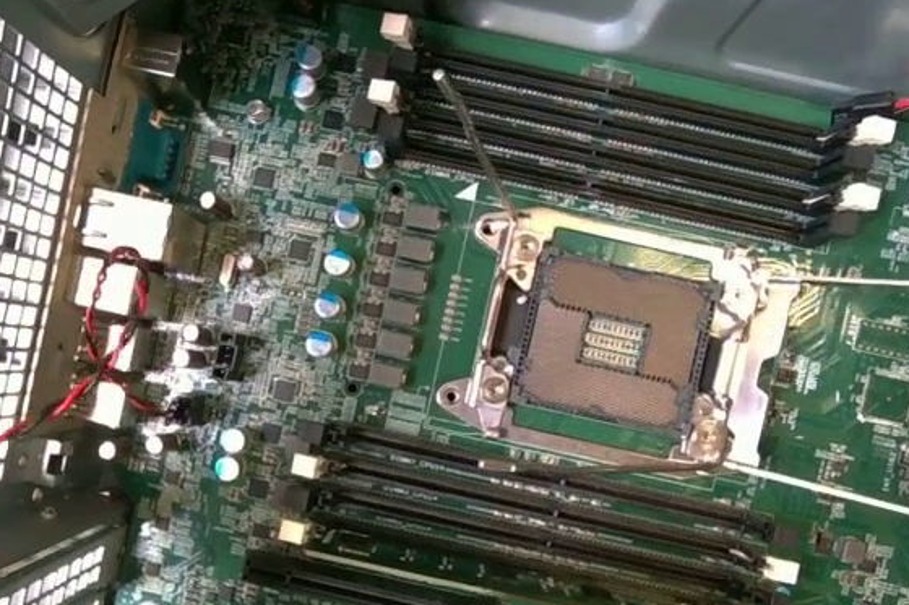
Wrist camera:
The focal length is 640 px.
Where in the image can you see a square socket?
(616, 341)

